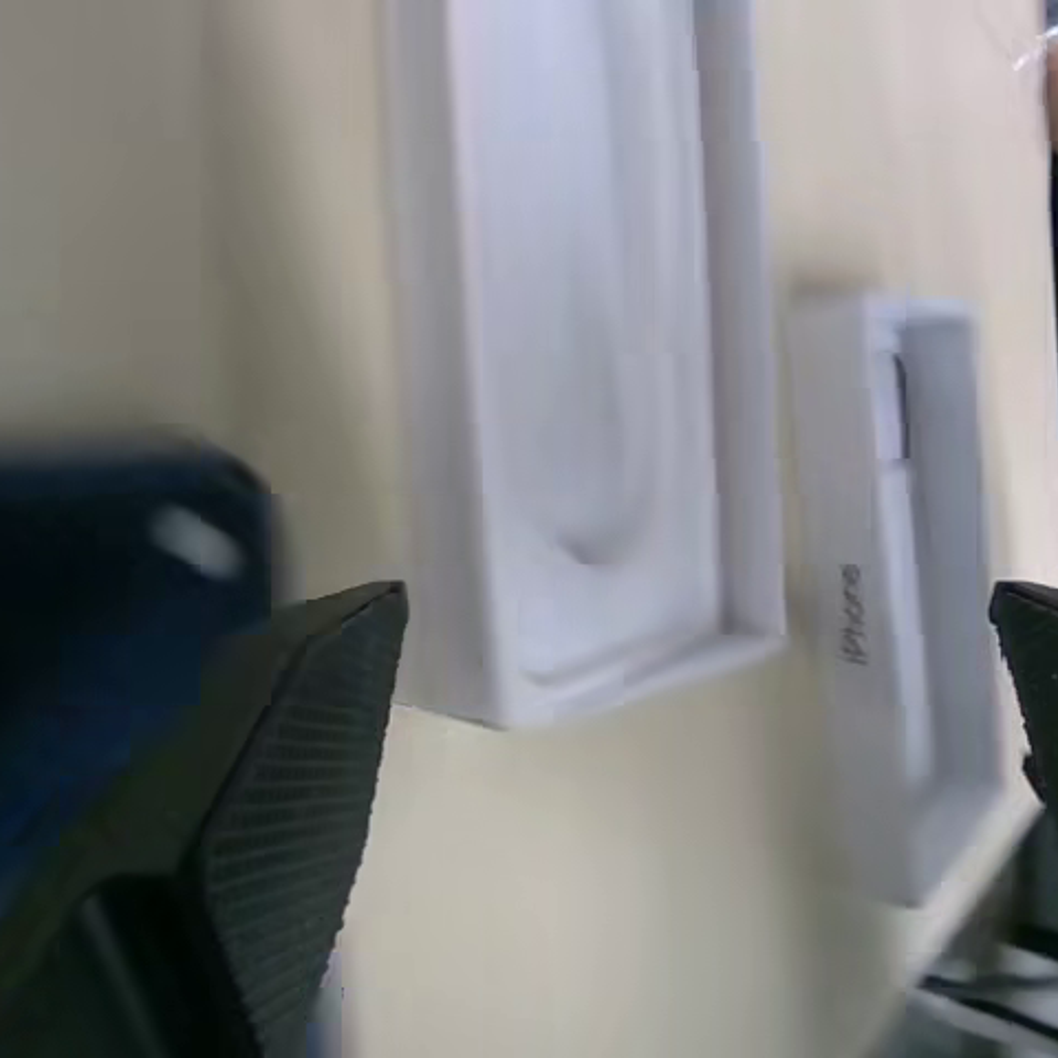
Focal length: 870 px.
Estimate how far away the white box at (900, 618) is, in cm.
26.8
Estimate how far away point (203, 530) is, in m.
0.11
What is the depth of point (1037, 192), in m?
0.49
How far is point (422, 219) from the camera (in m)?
0.15
